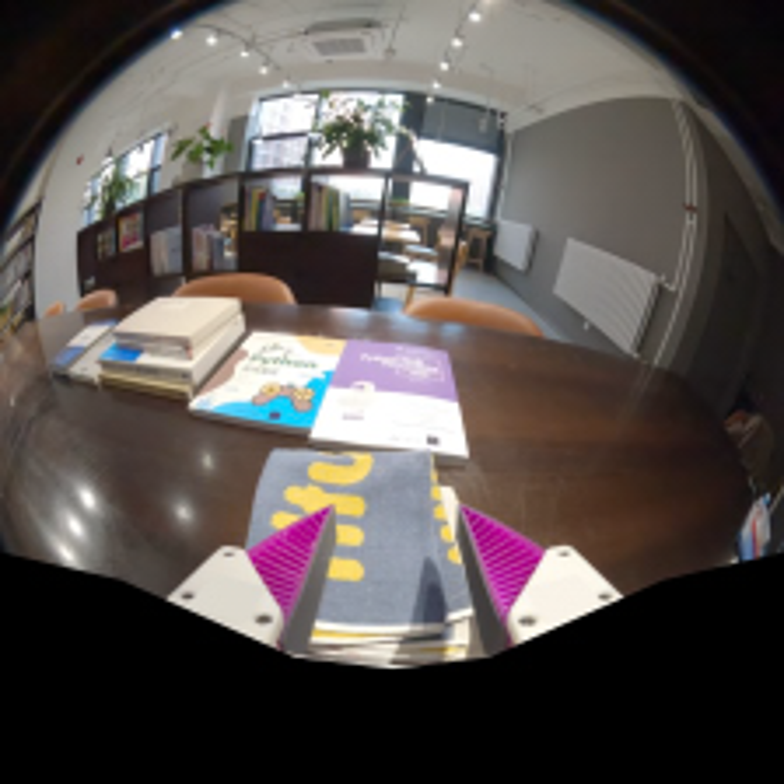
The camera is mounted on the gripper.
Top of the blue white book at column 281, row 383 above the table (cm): 1.6
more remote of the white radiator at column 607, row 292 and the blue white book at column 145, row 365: white radiator
